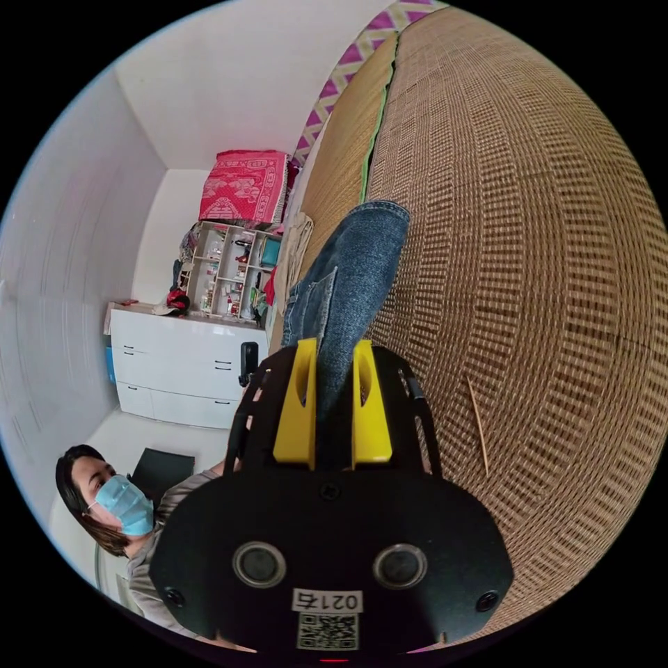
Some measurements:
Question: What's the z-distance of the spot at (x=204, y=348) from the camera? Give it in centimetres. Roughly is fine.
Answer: roughly 251 centimetres

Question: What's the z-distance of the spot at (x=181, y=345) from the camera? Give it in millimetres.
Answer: roughly 2355 millimetres

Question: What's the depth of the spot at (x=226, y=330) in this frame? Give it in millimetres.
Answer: roughly 2562 millimetres

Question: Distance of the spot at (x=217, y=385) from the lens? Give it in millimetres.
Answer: roughly 2697 millimetres

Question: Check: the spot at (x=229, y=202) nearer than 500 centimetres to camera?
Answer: yes

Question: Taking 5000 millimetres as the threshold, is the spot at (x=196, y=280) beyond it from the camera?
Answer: no

